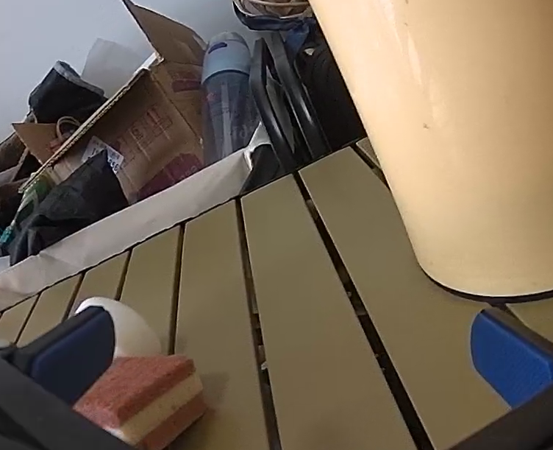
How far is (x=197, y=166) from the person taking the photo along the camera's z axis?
2.165 feet

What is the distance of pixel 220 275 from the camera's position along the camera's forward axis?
0.399 m

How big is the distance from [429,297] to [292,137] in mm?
283

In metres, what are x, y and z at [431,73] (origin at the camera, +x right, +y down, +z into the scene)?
(0.058, -0.057, 0.195)

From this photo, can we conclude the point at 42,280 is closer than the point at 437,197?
No

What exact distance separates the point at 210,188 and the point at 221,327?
0.801 ft

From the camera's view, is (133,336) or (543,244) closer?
(543,244)

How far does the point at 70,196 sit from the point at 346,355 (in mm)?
417

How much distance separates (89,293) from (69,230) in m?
0.125

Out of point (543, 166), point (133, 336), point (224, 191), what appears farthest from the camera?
point (224, 191)

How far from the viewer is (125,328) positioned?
0.289 metres

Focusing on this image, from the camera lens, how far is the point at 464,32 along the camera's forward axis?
0.592 ft

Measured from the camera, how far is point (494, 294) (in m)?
0.238

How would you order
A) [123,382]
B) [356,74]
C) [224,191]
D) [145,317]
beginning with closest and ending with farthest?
1. [356,74]
2. [123,382]
3. [145,317]
4. [224,191]

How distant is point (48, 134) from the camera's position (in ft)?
2.676

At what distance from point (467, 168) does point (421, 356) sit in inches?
3.45

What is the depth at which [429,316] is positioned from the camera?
0.849 ft

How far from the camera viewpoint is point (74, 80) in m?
0.859

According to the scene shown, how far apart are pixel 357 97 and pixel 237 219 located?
248mm

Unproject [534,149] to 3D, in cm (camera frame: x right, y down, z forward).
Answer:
(10.1, -2.8, 19.6)

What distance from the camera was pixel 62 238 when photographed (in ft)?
1.893

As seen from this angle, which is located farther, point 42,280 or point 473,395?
point 42,280

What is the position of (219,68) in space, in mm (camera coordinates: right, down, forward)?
(-72, -194, 659)
